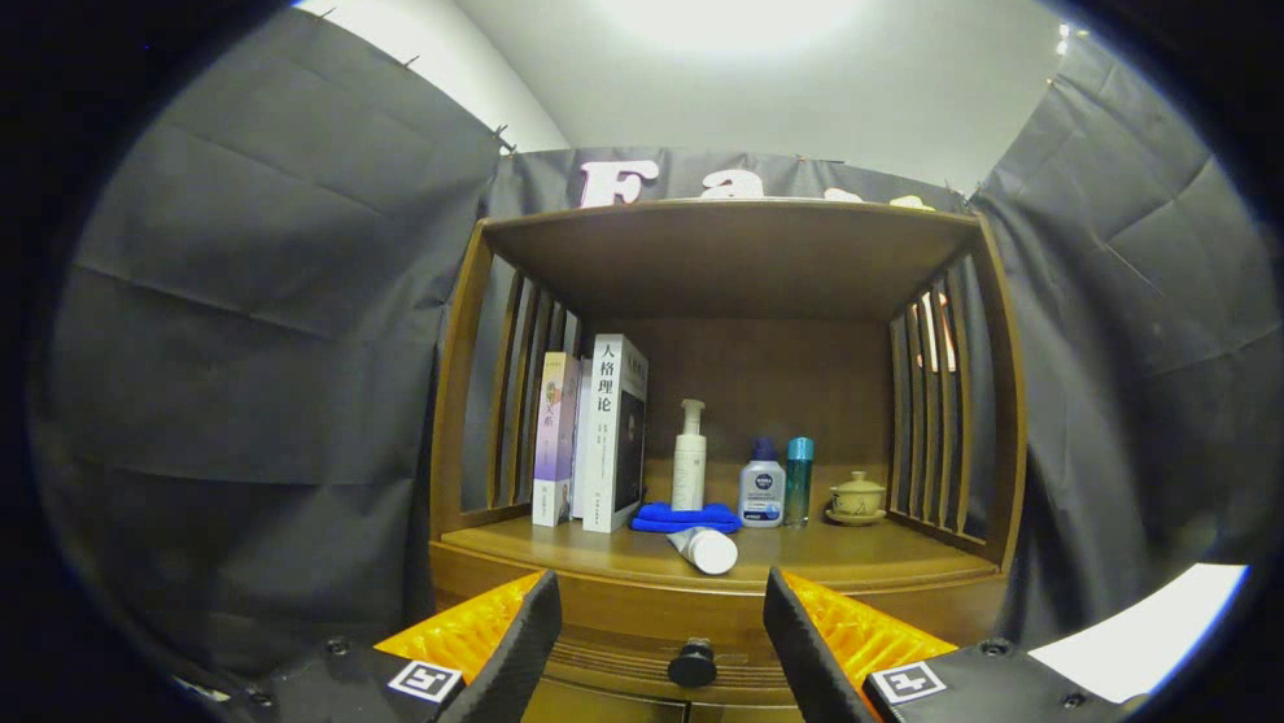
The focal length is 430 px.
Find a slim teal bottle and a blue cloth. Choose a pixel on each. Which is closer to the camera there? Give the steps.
Slim teal bottle: at (799, 452), depth ~ 56.3 cm
Blue cloth: at (655, 517), depth ~ 51.1 cm
Compare the depths: 51.1 < 56.3
Answer: blue cloth
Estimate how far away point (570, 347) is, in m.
0.724
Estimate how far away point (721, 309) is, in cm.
67.9
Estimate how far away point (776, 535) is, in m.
0.508
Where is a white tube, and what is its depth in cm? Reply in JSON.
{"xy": [701, 543], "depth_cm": 33.8}
